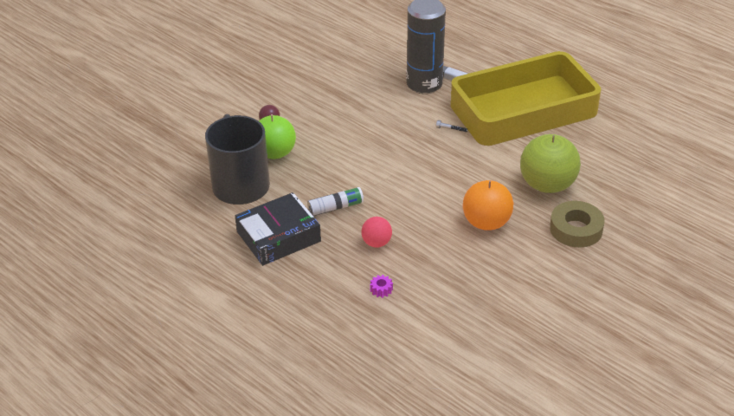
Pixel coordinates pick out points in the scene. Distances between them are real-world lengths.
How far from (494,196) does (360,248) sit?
178 millimetres

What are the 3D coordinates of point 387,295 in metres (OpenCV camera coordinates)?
(0.024, 0.104, 1.338)

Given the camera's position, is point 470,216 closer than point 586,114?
Yes

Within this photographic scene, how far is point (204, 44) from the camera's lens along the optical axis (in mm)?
1739

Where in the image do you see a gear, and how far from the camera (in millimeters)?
(383, 282), 1349 millimeters

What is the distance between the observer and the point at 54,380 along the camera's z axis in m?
1.25

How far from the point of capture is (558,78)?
1657 millimetres

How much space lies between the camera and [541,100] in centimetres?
161.7

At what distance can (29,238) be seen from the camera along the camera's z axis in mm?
1421

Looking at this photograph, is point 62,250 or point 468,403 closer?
point 468,403

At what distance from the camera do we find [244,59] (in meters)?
1.71

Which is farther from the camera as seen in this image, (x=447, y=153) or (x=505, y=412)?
(x=447, y=153)

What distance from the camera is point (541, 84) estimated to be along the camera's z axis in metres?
1.65

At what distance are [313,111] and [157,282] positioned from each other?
1.252ft

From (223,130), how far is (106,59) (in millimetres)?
345

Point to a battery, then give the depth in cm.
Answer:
(335,201), 144.0 cm

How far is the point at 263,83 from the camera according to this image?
5.452ft

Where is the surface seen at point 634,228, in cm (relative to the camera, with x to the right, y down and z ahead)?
(33.8, 2.6, 142.2)

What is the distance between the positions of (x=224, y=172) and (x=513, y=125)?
1.318ft
